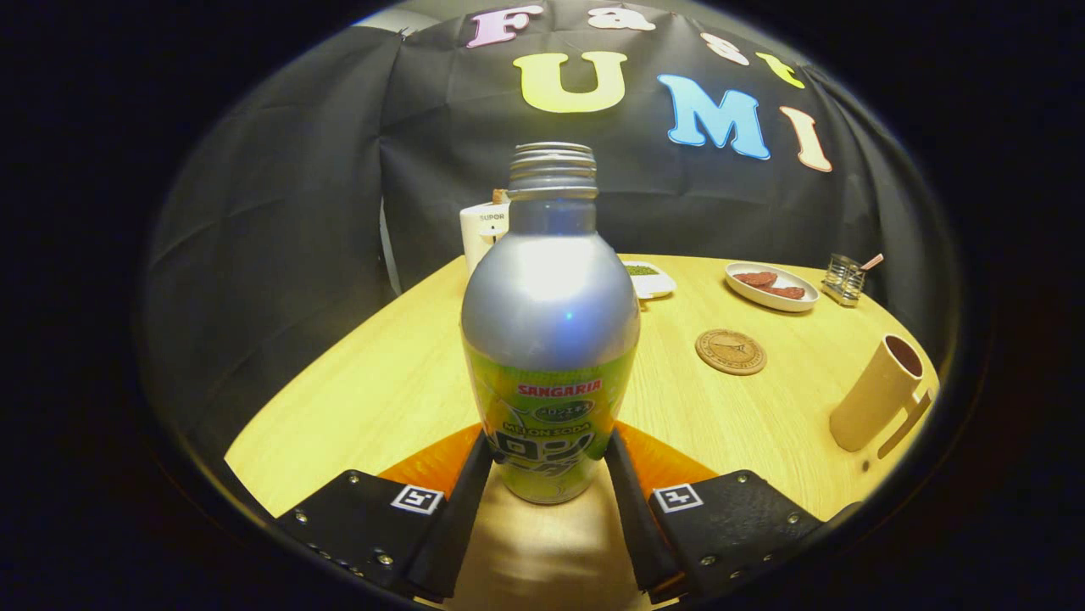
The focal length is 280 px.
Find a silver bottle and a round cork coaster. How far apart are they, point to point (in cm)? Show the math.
Silver bottle: pixel (549, 322), depth ≈ 7.5 cm
Round cork coaster: pixel (731, 351), depth ≈ 27.9 cm
Gap in the image plane ≈ 21.9 cm
Depth gap = 27.9 − 7.5 = 20.4 cm
Total distance = √(gap in the image plane² + depth gap²) = √(21.9² + 20.4²) = 29.9 cm
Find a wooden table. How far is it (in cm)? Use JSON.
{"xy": [381, 382], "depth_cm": 26.1}
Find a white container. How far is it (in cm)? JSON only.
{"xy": [485, 233], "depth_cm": 36.8}
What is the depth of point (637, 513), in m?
0.067
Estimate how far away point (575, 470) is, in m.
0.114
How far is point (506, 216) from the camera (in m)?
0.360
